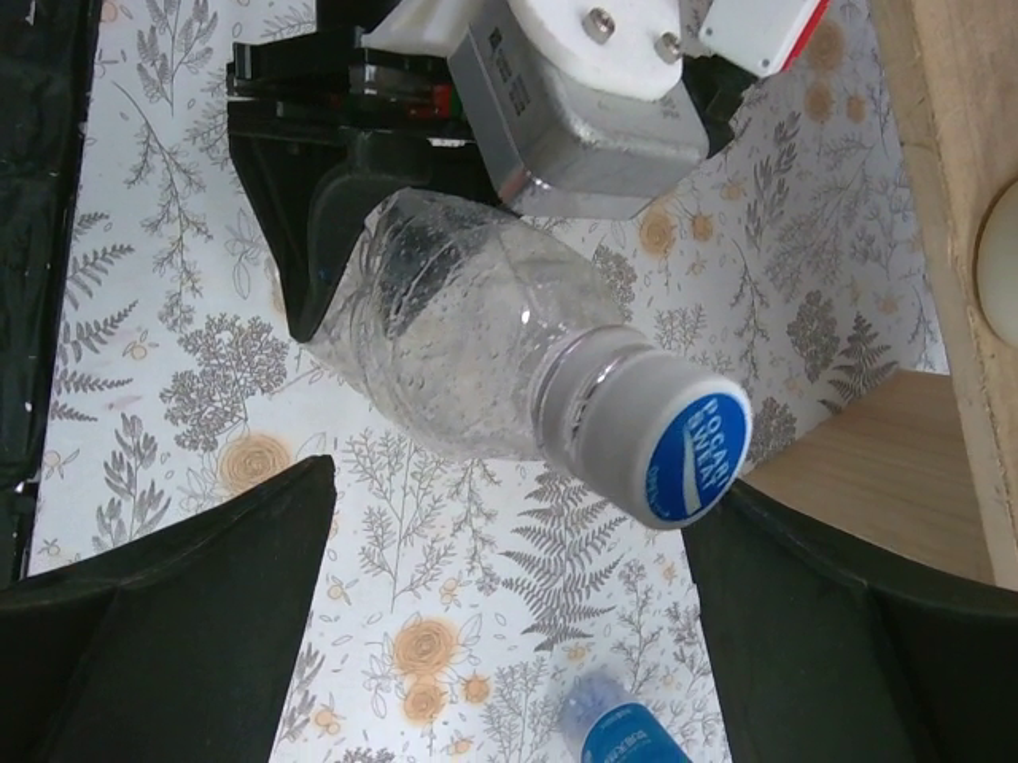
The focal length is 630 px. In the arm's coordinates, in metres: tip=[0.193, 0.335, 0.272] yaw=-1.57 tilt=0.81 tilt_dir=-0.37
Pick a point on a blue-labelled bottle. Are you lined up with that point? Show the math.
Blue-labelled bottle: pixel (633, 738)
Spot straight below the gripper: (358, 369)
Offset right in the image ~ 0.163 m
Offset up in the image ~ -0.245 m
Image right, in the arm's axes = (cos(yaw), sin(yaw)) = (cos(-1.57), sin(-1.57)) = (0.001, -1.000)
Image up, in the arm's axes = (-sin(yaw), cos(yaw)) = (1.000, 0.001)
Move = offset right * image right + offset up * image up = 0.163 * (0.001, -1.000) + (-0.245) * (1.000, 0.001) = (-0.245, -0.163) m
New position = tip + move = (0.193, 0.335) + (-0.245, -0.163) = (-0.052, 0.172) m
Distance to move = sqrt((-0.245)**2 + (-0.163)**2) = 0.294 m
Lined up (within 0.02 m)? 0.294 >= 0.02, so no
